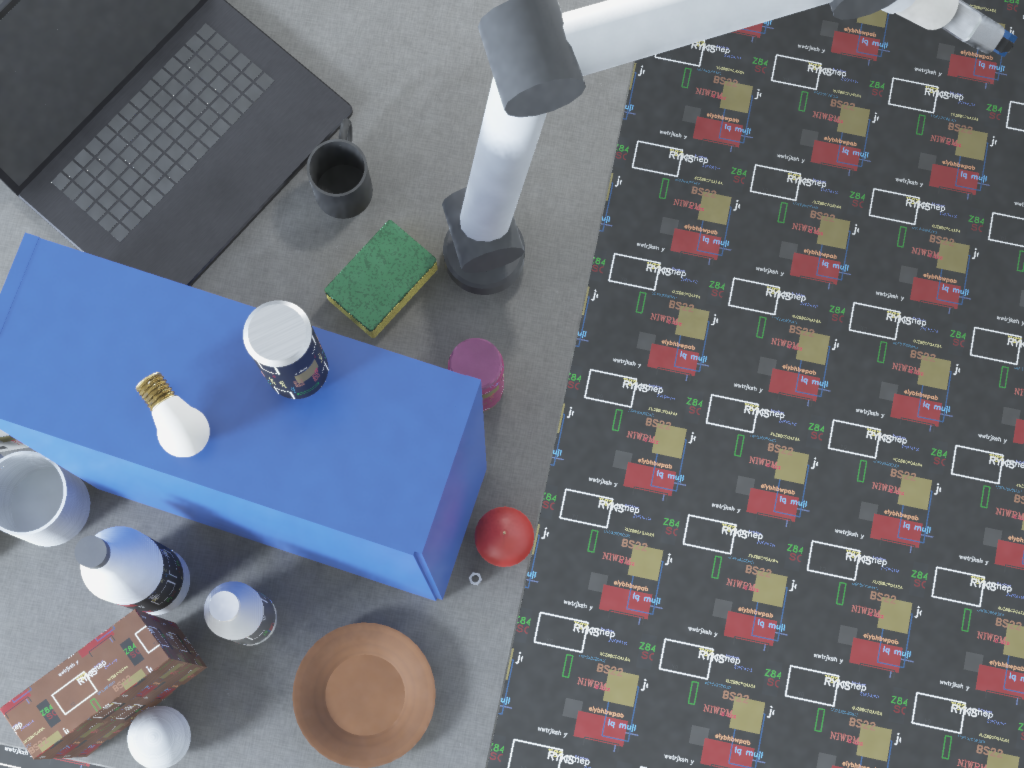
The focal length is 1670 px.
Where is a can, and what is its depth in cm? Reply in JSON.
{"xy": [286, 349], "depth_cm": 128.3}
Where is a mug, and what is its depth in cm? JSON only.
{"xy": [340, 175], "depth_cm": 195.1}
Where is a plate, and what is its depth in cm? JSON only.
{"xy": [364, 695], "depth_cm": 182.8}
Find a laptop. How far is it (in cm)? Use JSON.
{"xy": [152, 125], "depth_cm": 195.4}
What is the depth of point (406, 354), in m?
1.911
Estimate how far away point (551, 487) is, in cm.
266.3
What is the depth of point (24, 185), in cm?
193.5
